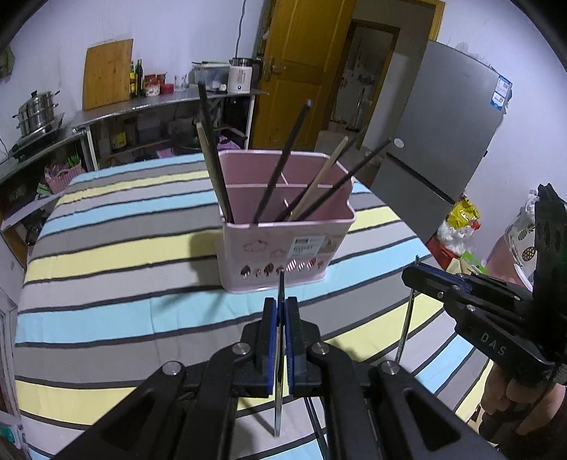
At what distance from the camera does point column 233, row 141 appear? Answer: approx. 153.9 cm
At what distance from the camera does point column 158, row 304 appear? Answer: approx. 22.6 cm
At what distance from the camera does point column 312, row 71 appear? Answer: approx. 151.4 cm
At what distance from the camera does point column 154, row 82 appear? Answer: approx. 103.4 cm
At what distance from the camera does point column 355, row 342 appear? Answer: approx. 24.4 cm
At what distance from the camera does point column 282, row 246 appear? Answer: approx. 23.4 cm
